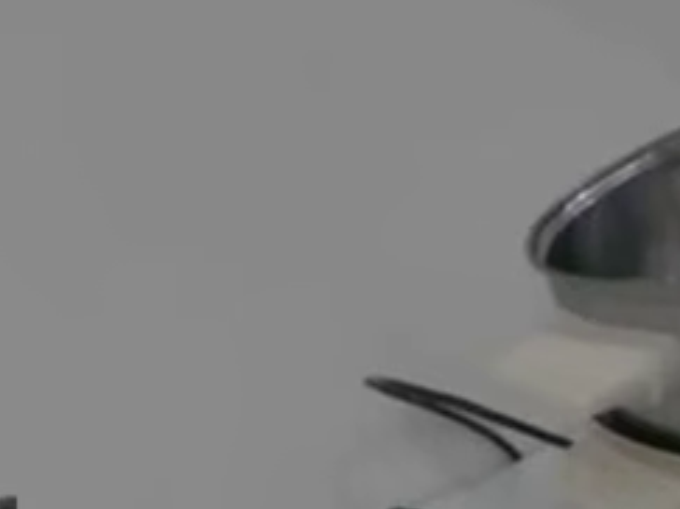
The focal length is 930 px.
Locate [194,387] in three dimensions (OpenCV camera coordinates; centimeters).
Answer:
(-10.1, 9.2, 63.1)

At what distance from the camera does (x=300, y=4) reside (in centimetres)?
64.3

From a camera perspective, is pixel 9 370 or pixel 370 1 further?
pixel 370 1

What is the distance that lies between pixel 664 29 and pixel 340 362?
1.130 ft

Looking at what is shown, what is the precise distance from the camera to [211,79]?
2.034 ft

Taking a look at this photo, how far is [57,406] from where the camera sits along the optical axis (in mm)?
590

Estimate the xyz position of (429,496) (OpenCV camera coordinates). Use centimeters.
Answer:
(6.5, 18.4, 71.7)

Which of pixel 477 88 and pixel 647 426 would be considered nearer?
pixel 647 426

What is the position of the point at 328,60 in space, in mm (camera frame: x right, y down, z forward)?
(-11, -132, 653)

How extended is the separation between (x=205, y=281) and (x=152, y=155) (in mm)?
93

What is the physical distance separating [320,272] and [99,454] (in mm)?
200

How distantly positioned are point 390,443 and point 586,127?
0.273 meters

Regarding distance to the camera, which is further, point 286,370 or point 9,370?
point 286,370

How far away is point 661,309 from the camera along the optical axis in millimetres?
368

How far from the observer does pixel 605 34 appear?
73.3 cm

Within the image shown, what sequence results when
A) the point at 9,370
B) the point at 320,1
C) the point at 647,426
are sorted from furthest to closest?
1. the point at 320,1
2. the point at 9,370
3. the point at 647,426

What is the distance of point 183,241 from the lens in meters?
0.619

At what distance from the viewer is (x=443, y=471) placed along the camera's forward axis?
28.33 inches

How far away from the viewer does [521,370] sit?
1.352 ft

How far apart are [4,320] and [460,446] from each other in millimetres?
356

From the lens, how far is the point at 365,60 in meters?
0.664

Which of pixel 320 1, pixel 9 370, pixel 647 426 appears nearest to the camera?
pixel 647 426

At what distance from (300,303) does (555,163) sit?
219 mm
